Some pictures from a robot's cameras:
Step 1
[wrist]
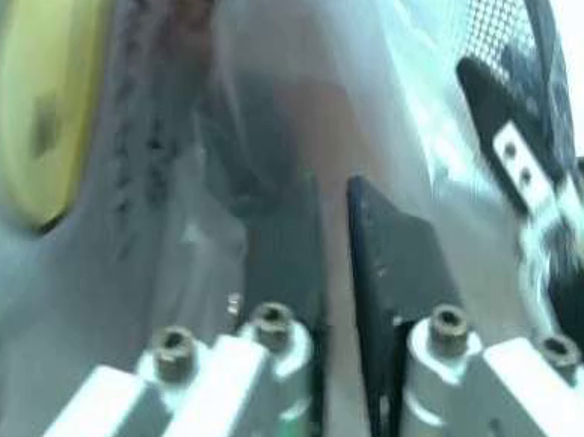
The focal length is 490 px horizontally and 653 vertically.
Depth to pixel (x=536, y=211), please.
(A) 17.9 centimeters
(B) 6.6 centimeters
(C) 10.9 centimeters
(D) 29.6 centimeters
A
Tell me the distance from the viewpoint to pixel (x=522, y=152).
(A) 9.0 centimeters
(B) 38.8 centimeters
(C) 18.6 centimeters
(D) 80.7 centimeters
C
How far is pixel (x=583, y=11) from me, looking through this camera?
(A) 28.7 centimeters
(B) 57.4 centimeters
B
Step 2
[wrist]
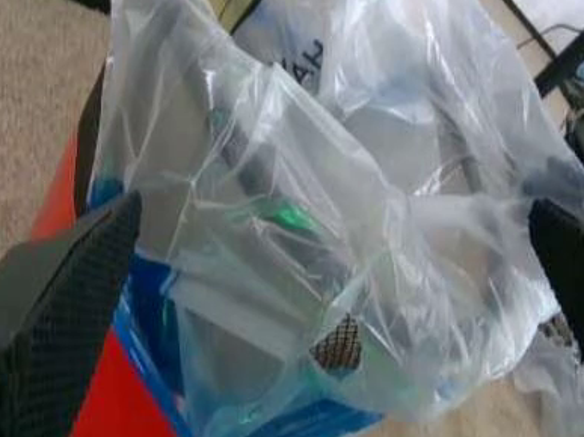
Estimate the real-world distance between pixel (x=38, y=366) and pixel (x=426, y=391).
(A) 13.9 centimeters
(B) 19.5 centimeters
A
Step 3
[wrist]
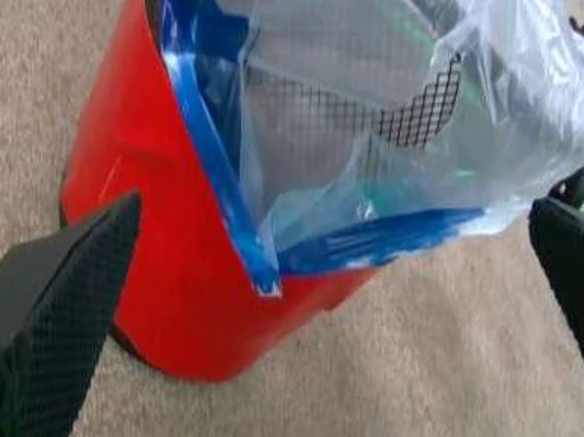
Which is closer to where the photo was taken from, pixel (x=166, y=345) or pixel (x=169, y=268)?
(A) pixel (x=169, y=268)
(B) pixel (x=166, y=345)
A
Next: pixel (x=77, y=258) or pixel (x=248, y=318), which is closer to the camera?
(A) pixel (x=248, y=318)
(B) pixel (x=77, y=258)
B
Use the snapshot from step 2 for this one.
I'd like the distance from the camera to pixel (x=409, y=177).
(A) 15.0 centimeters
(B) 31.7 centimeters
B
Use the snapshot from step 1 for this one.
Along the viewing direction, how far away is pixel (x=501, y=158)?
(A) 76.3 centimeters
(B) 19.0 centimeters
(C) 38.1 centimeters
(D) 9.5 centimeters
B
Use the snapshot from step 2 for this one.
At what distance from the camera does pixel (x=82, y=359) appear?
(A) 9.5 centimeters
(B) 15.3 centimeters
A
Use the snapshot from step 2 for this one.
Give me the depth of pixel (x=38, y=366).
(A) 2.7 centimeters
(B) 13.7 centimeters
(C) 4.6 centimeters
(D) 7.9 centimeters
D
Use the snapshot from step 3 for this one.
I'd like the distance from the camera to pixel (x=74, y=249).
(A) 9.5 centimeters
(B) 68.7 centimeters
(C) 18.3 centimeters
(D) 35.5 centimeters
A
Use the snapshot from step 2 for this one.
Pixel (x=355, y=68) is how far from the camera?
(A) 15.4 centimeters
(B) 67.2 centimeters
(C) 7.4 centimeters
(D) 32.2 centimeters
D
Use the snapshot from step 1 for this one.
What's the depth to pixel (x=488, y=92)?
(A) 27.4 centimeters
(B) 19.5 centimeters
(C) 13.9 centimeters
B
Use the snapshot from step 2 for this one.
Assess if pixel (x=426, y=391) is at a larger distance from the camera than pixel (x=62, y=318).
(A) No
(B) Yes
B
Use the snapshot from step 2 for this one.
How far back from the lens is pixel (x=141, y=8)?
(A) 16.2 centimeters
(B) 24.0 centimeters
A
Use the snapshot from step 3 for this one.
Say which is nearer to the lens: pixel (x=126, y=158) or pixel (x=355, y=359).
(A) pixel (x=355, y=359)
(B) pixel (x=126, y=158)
B
